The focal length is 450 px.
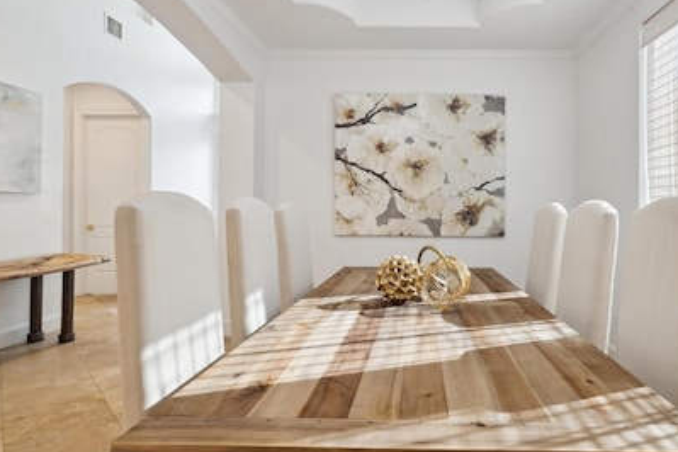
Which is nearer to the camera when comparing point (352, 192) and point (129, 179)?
point (352, 192)

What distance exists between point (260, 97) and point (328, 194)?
104 cm

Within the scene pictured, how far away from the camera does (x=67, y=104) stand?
6147mm

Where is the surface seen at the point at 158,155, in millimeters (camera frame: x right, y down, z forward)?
(-2200, -911, 6107)

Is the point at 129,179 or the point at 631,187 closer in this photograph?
the point at 631,187

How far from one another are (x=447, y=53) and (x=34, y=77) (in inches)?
138

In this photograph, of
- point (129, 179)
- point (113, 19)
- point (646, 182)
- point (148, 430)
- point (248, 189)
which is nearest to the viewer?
point (148, 430)

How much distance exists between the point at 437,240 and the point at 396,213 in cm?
44

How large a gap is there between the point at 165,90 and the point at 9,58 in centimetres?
216

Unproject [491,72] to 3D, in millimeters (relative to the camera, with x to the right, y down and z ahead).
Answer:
(1402, -1402, 3818)

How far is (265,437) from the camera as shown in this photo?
0.74 metres

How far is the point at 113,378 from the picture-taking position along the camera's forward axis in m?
3.32

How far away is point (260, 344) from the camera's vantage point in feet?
4.12

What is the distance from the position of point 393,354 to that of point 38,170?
4168 mm

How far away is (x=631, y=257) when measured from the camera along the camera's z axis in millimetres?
1254

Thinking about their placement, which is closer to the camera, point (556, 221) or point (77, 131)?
point (556, 221)

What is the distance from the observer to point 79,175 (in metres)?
6.18

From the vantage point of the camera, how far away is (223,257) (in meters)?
4.31

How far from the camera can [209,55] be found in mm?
3568

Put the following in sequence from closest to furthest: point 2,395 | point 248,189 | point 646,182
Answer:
point 646,182, point 2,395, point 248,189

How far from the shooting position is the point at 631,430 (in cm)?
66

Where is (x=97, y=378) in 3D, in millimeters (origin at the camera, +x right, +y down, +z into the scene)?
(-1545, 997, 3336)

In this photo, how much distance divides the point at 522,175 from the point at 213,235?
3114mm
